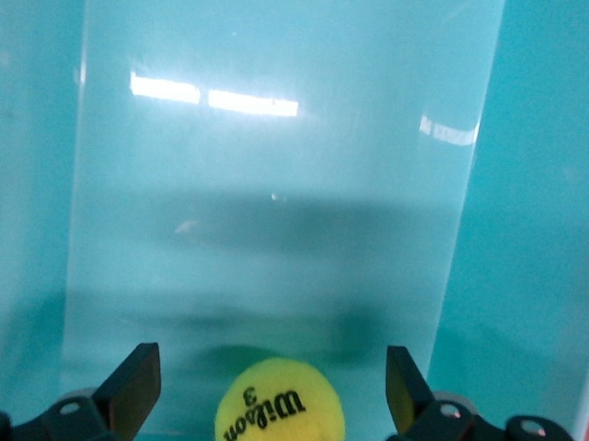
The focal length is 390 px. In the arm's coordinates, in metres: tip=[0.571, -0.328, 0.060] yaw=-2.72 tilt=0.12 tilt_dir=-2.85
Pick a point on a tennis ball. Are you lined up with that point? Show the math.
Tennis ball: pixel (281, 406)
Spot straight below the gripper: (269, 305)
Offset right in the picture ≈ 0.001 m
Offset up in the picture ≈ -0.021 m
Picture right, in the arm's axes = (cos(yaw), sin(yaw)) = (cos(-2.72), sin(-2.72)) = (-0.912, -0.409)
Picture up, in the arm's axes = (-sin(yaw), cos(yaw)) = (0.409, -0.912)
Move = offset right × picture right + offset up × picture up = 0.001 × (-0.912, -0.409) + (-0.021) × (0.409, -0.912) = (-0.010, 0.019) m
Goal = tip + move = (0.571, -0.328) + (-0.010, 0.019) = (0.561, -0.309) m
Length of the move = √((-0.010)² + 0.019²) = 0.021 m
Lined up (within 0.02 m)? 0.021 ≥ 0.02, so no
